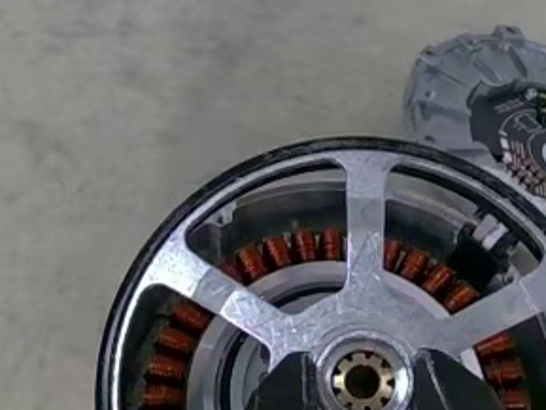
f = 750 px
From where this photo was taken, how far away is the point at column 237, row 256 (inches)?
It's 4.9 inches away.
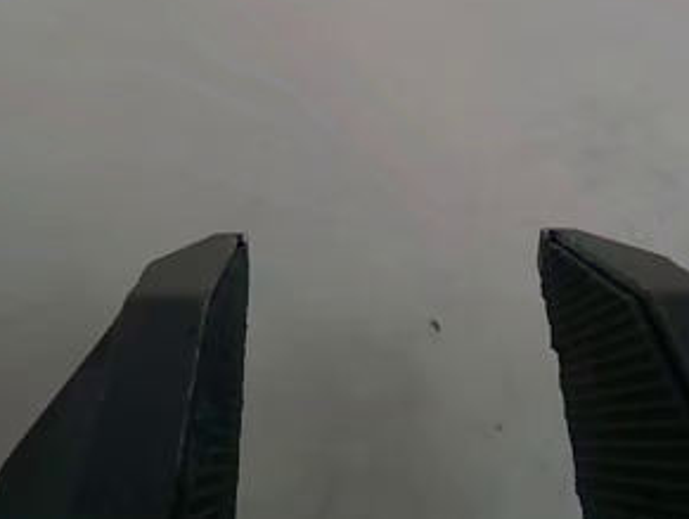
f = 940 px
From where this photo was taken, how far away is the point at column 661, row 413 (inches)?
It's 2.8 inches away.
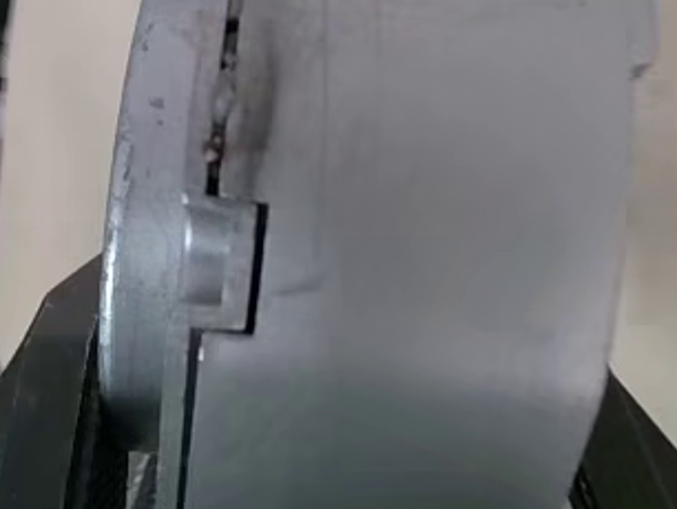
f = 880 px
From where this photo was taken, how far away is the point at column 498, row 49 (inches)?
It's 2.4 inches away.
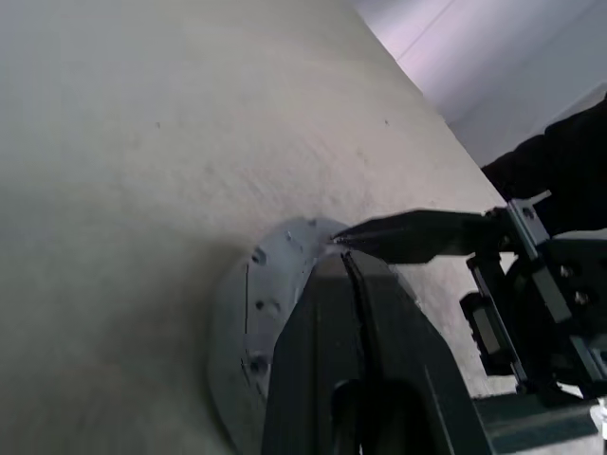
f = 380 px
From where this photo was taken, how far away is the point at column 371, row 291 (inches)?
It's 2.8 inches away.
